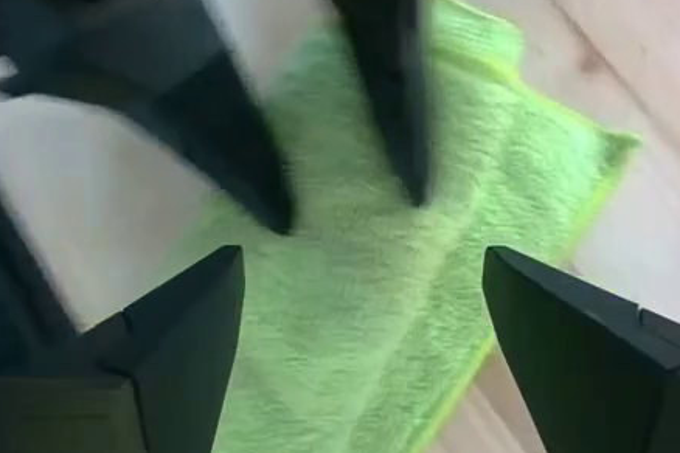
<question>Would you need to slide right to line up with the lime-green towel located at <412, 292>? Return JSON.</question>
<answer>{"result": true}</answer>
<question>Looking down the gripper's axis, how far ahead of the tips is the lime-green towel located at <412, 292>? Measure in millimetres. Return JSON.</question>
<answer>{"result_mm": 42}</answer>
